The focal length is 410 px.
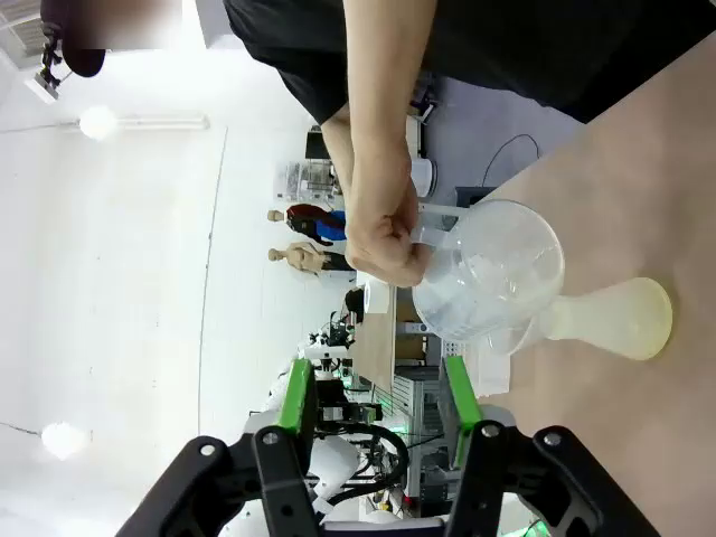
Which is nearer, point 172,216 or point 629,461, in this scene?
point 629,461

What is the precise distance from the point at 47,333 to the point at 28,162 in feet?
8.146

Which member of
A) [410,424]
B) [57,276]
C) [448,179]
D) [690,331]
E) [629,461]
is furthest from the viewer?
[57,276]

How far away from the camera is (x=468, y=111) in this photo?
10.052 feet

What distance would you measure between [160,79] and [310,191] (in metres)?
2.422

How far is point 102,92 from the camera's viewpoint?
409.7 centimetres

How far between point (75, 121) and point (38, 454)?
4.686 m

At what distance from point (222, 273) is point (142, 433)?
91.63 inches

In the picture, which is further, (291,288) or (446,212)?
(291,288)

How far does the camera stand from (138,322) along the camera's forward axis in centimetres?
451.0

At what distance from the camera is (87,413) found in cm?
417.8

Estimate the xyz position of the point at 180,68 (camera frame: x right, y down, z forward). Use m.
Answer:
(-2.116, -2.444, 3.995)

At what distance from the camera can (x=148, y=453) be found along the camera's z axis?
432.8cm

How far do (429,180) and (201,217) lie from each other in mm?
2874

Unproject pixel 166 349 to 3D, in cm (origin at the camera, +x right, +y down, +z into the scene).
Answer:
(-240.9, 89.9, 456.6)

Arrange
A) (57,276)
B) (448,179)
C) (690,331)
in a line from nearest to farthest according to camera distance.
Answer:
(690,331) < (448,179) < (57,276)

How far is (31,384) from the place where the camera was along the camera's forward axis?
157.03 inches

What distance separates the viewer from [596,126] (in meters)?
0.532

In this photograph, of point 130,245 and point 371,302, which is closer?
point 371,302

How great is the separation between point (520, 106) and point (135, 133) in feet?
15.856

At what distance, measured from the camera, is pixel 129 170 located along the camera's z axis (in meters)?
4.645

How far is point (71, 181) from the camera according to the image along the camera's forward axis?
4.418 m

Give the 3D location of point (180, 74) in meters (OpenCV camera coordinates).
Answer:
(-2.143, -2.409, 4.072)
